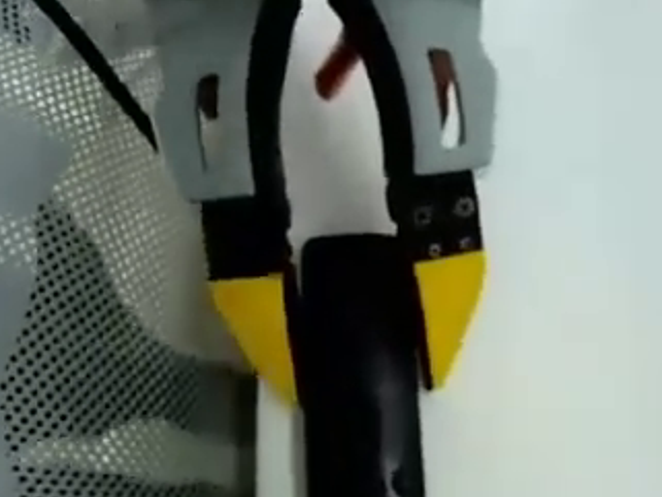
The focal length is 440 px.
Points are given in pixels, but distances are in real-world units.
**Question:** For the log: distance between the point at (227, 180) and the point at (130, 271)?
**Answer:** 8.9 cm

**Question:** Tell me the distance between the camera and the point at (312, 85).
**Answer:** 20.6 cm

**Question:** Find which of the point at (386, 407) and the point at (648, 85) lies farther from the camera.
**Answer:** The point at (648, 85)

**Question:** Report the depth value at the point at (320, 232).
**Answer:** 17.1 cm

**Question:** Checking: how far is the point at (312, 85) from the point at (320, 232)?
**Answer:** 8.3 cm

**Question:** Which lies at the greater depth: the point at (58, 153) or the point at (227, 180)?
**Answer:** The point at (58, 153)

**Question:** Along the viewing direction, how far away is the point at (130, 271)?
**Answer:** 17.5 cm

**Question:** The point at (386, 407) is how far from the point at (648, 85)?
**Answer:** 23.9 cm

